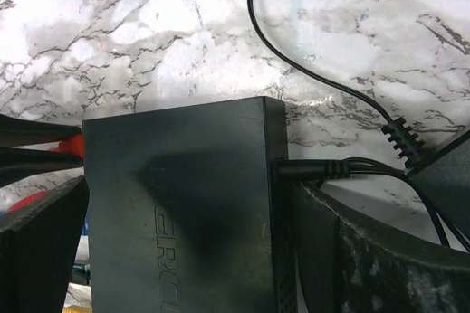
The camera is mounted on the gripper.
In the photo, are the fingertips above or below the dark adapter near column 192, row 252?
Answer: Above.
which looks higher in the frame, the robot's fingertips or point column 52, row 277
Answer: The robot's fingertips.
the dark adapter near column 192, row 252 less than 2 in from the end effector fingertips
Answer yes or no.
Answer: Yes.
